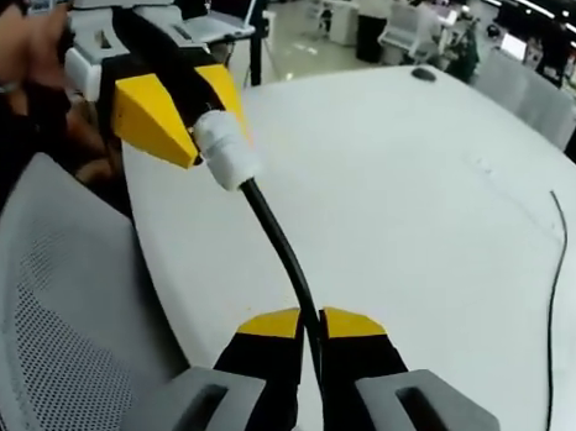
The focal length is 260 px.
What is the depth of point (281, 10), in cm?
441.1
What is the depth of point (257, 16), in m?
0.58
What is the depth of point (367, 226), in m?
0.33
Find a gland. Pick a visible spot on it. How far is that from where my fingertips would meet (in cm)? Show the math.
Where the fingertips would meet: at (310, 301), depth ≈ 12.5 cm
Gland: at (223, 151), depth ≈ 9.7 cm
Ahead = object depth - fingertip depth = 9.7 - 12.5 = -2.8 cm
Right of the fingertips ≈ -3.5 cm
Down from the fingertips ≈ -7.4 cm
Straight-line distance = √(ahead² + right² + down²) = √((-2.8)² + (-3.5)² + (-7.4)²) = 8.7 cm
